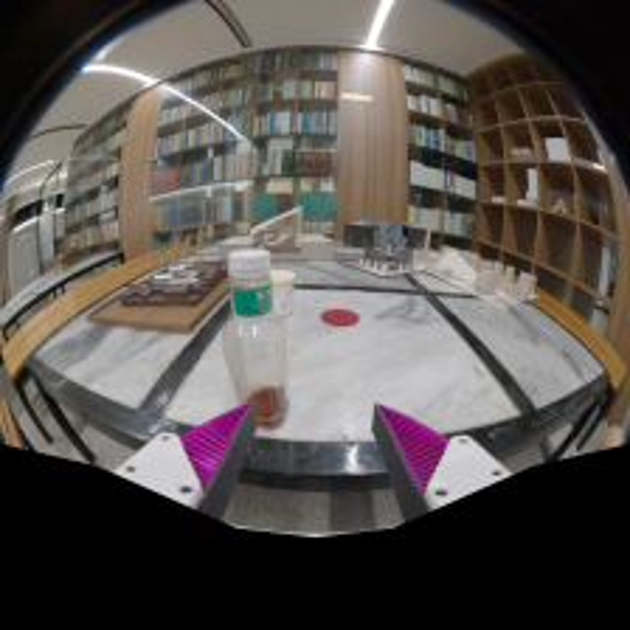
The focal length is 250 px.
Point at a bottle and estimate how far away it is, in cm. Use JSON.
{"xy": [254, 338], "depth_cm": 22.5}
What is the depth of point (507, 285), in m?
0.93
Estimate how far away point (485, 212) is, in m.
2.21
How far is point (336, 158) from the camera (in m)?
2.17
